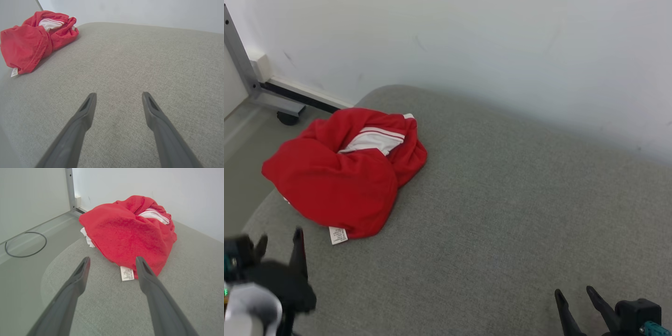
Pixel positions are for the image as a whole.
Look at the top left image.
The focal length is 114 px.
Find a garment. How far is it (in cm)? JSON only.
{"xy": [25, 44], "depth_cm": 28.2}
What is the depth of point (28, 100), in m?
0.244
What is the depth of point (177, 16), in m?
0.453
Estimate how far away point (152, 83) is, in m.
0.189
